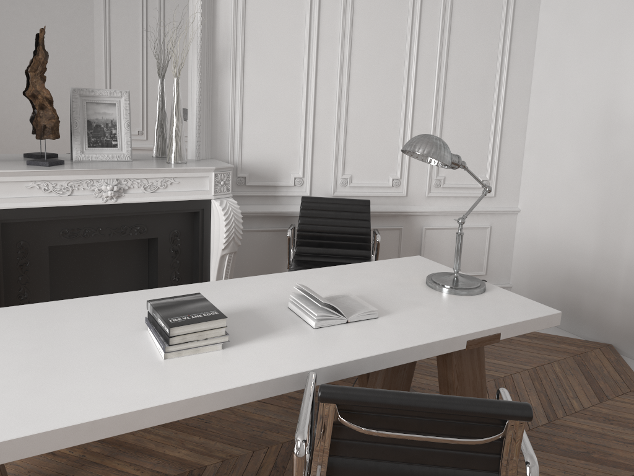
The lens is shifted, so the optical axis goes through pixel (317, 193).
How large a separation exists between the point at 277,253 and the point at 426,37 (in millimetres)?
1924

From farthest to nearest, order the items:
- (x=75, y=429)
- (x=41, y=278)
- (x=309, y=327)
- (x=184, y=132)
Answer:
(x=184, y=132) → (x=41, y=278) → (x=309, y=327) → (x=75, y=429)

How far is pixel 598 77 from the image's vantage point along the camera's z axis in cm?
381

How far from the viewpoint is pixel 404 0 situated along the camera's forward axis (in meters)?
3.92

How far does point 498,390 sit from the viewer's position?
1596 millimetres

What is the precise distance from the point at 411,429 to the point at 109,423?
754 millimetres

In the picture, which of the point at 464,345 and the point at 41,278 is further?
the point at 41,278

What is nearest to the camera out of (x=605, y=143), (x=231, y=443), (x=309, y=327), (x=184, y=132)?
(x=309, y=327)

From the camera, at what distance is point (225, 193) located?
11.3 ft

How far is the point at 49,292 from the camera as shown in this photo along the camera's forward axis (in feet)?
10.2

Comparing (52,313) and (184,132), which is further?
(184,132)

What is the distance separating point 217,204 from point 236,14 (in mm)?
1300

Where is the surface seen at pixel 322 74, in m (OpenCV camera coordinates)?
(0.04, -0.84, 3.87)

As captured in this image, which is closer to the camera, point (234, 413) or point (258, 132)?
point (234, 413)

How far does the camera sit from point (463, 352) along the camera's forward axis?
2127 mm

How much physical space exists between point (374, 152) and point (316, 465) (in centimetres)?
291

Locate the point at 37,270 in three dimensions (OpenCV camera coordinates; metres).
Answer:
(-1.56, 0.43, 3.06)

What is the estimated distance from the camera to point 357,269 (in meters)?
2.71

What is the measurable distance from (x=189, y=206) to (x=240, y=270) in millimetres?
826

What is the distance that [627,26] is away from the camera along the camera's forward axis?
3.62 meters

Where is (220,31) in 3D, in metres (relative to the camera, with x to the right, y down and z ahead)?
(-0.65, -1.08, 3.65)

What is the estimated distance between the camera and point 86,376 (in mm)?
1567

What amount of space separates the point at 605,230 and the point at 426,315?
2.30 m
